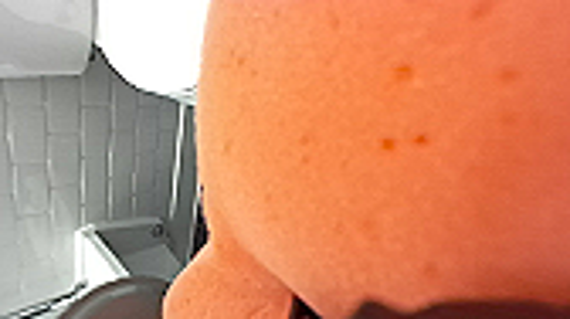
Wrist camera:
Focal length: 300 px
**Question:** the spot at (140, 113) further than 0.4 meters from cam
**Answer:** Yes

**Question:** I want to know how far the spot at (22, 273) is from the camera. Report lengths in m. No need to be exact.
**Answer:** Approx. 0.88 meters

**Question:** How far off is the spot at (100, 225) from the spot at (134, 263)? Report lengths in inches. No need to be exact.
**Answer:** Approx. 8 inches

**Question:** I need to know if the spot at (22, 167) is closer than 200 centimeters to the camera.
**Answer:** Yes

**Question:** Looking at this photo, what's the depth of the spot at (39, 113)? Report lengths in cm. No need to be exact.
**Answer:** Approx. 77 centimeters

